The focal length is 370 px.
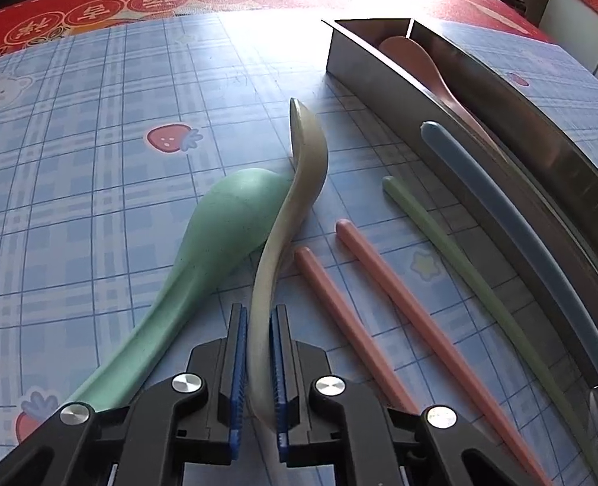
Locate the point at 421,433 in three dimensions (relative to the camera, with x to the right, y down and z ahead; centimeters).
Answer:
(2.8, 4.2, 6.9)

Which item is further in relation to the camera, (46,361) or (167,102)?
(167,102)

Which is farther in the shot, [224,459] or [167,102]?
[167,102]

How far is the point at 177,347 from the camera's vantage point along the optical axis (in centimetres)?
12.6

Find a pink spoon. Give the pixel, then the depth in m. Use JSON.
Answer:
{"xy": [426, 70], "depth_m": 0.231}

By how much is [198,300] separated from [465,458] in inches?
4.13

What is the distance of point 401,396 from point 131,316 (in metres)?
0.107

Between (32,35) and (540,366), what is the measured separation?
18.99 inches

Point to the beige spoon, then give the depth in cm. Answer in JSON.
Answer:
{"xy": [295, 206], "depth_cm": 14.2}

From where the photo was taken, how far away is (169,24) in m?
0.271

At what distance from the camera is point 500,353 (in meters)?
0.142

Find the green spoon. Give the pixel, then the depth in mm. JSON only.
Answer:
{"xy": [201, 265], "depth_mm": 133}

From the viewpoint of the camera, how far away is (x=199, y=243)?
0.442 ft

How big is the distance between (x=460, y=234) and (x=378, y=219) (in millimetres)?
47

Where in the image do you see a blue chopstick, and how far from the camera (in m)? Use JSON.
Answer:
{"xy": [514, 229], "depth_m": 0.097}

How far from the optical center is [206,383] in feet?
0.274

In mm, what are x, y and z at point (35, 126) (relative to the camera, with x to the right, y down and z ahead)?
(-166, -73, 179)

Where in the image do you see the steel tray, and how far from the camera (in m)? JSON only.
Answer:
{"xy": [556, 182], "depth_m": 0.200}

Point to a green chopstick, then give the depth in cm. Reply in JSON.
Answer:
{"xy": [493, 303], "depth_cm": 15.1}

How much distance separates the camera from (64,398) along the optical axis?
0.105m

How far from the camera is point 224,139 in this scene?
0.190m

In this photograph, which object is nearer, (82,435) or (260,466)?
(82,435)

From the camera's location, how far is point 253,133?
0.196 m
